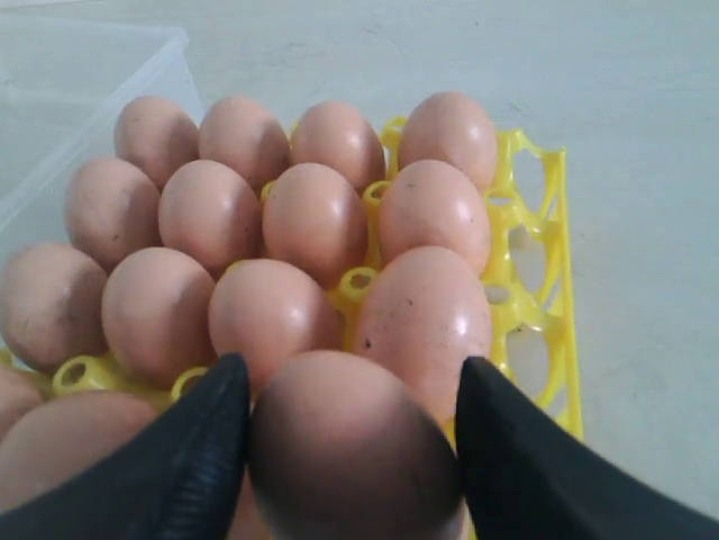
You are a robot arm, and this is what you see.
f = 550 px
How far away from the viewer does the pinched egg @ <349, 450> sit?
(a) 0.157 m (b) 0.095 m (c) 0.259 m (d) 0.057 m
(b)

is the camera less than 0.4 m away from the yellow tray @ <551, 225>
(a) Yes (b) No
(a)

